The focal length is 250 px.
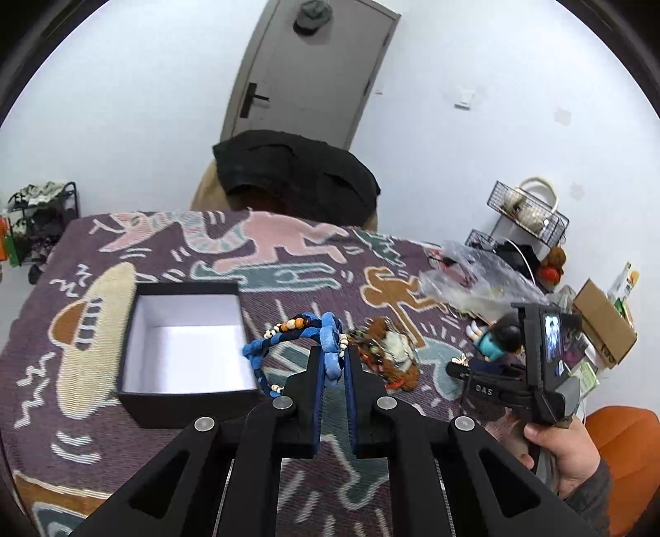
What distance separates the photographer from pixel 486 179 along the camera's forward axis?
816mm

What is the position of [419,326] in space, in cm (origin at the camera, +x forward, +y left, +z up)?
(37.4, -13.5, -6.0)

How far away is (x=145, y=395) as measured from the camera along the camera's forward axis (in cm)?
11.8

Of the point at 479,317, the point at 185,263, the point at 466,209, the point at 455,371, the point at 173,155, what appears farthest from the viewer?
the point at 173,155

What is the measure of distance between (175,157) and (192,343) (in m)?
1.550

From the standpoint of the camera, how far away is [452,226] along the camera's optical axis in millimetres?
995

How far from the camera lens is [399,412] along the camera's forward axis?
0.224 ft

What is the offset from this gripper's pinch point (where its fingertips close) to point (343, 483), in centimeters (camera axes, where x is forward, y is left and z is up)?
(3.4, -1.0, -12.6)

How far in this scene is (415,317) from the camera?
1.279 ft

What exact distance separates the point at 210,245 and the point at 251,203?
0.876 ft

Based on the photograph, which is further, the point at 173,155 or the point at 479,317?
the point at 173,155

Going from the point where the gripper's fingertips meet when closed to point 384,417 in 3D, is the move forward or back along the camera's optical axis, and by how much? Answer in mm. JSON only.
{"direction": "back", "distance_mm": 62}

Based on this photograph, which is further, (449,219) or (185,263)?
(449,219)

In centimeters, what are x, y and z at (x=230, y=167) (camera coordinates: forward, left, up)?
(52.1, 24.2, 28.3)

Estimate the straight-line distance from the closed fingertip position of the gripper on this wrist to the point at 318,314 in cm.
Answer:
19.7

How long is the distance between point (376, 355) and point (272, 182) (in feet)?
1.647

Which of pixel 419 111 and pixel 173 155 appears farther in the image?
pixel 173 155

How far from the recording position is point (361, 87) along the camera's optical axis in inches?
53.59

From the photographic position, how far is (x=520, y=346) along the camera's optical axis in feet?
1.020

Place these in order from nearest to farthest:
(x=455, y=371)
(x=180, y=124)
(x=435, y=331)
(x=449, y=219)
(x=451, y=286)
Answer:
(x=455, y=371) < (x=435, y=331) < (x=451, y=286) < (x=449, y=219) < (x=180, y=124)

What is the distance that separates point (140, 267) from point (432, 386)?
418 mm

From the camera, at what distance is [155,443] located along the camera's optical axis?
5.34 inches

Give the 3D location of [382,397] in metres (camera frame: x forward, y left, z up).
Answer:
(0.077, -0.016, -0.036)

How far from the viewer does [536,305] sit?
0.621ft

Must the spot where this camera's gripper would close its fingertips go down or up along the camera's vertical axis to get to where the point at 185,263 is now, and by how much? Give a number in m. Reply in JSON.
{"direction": "up", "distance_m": 0.068}

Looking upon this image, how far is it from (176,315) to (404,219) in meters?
1.211

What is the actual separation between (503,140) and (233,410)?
3.765ft
